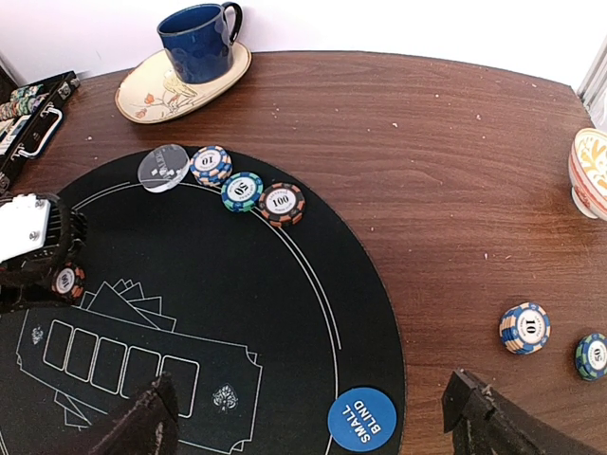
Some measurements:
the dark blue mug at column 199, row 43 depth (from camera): 33.0 cm.
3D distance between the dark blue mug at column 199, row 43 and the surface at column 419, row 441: 45.4 cm.
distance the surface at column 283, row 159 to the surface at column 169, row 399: 26.7 cm.
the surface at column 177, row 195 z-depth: 30.6 cm.
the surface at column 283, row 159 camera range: 32.3 cm.
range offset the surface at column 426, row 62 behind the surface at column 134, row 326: 16.3 cm.
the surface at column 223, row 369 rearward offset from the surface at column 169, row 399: 13.6 cm.
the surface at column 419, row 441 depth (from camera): 18.8 cm.
